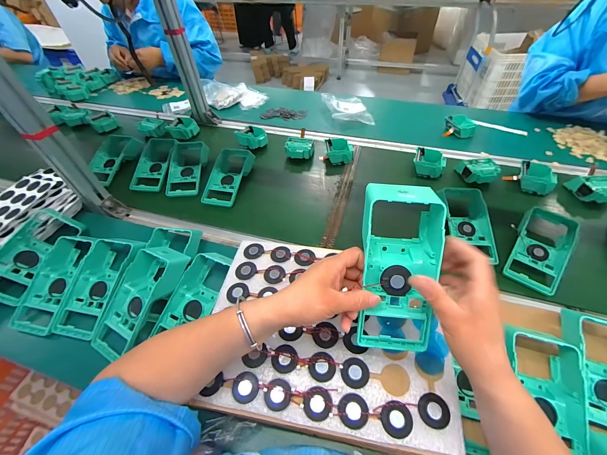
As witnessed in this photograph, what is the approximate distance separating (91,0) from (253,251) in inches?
57.72

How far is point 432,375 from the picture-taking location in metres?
0.330

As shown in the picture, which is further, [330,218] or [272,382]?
[330,218]

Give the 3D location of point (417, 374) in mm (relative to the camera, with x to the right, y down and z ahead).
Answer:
(140, 180, 331)

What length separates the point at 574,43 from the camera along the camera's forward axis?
79.8 cm

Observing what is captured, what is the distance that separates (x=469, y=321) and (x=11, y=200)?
893mm

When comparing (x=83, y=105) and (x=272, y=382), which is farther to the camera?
(x=83, y=105)

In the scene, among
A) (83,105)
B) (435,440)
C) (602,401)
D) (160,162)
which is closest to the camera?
(435,440)

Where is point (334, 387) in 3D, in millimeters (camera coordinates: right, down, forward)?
(38, 193, 325)

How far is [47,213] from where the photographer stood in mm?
600

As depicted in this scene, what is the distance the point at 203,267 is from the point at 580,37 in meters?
1.213

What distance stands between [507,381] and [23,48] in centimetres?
275.0

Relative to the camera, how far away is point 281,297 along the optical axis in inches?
11.04

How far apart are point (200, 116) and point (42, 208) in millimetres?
536

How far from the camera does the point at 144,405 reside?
0.892 ft

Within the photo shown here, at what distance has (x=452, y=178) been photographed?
72.1cm

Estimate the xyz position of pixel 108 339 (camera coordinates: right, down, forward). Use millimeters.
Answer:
(-322, 186, 445)

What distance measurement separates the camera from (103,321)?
453 millimetres

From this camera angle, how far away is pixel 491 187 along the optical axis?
0.694 metres

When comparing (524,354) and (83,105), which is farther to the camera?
(83,105)

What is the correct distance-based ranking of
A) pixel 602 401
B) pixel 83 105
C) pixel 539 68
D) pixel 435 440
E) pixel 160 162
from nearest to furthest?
pixel 435 440
pixel 602 401
pixel 160 162
pixel 539 68
pixel 83 105

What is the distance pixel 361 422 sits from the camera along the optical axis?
1.000 feet

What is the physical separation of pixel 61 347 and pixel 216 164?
0.543 m
